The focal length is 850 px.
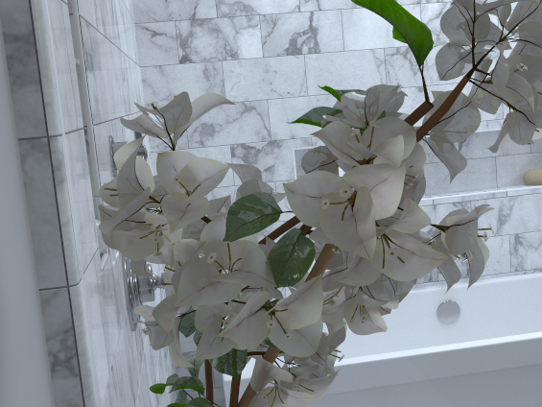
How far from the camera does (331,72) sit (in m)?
5.50

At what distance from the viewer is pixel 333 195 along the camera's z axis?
51cm

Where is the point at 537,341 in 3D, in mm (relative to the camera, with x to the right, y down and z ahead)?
(1259, 650, 3928)

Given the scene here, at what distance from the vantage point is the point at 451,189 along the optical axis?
516 centimetres

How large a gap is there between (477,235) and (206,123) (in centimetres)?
519

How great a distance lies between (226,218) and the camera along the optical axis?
553 mm

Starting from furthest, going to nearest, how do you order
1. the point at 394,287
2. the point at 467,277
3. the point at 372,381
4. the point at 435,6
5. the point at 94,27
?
the point at 435,6
the point at 467,277
the point at 94,27
the point at 372,381
the point at 394,287

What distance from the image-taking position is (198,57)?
5.73 meters

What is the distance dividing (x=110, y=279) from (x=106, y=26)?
1520 mm

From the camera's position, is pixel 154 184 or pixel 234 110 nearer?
pixel 154 184

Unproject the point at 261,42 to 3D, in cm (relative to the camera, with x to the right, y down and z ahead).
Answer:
(-6, -106, 566)

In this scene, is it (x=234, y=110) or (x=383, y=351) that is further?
(x=234, y=110)

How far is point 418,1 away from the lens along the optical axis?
17.9 ft

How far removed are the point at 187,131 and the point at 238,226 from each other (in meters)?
5.13

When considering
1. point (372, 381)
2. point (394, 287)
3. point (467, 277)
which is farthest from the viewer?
point (467, 277)

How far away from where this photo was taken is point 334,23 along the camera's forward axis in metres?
5.57

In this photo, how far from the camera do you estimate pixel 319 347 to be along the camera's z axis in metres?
0.64

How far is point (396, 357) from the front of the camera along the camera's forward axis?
416 cm

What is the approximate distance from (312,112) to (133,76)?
192 inches

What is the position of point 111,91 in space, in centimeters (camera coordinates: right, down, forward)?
(-84, -59, 461)

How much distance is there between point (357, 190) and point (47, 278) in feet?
1.72

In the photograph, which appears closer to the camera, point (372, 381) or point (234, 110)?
point (372, 381)

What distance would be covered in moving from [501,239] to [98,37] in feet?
8.23
